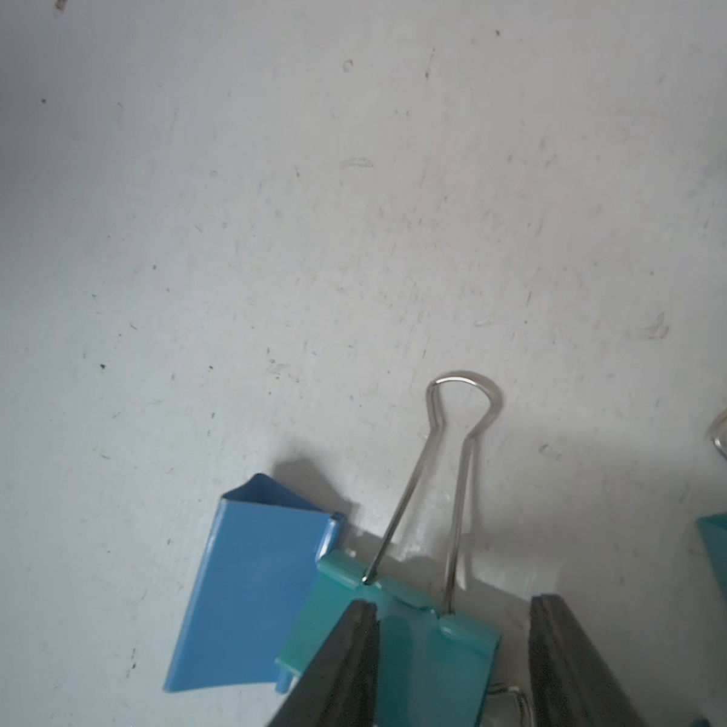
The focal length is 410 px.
> Measure the gap from the fingertips to the blue clip near 250,590.
2 in
> Can you tell how far the teal clip near 432,649 is from the camera?
4 in
